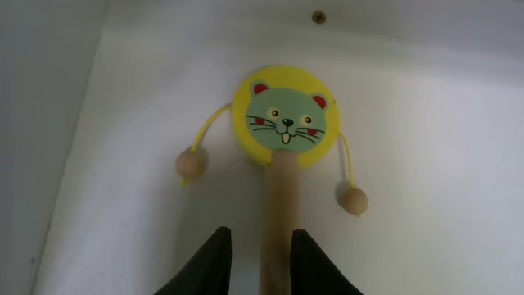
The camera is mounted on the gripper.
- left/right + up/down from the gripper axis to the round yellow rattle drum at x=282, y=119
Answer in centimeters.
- 0.9 centimeters right, 2.8 centimeters up.
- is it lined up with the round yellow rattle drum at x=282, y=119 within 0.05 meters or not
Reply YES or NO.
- YES
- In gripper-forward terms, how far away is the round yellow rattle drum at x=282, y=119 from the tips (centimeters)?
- About 4.2 centimeters.
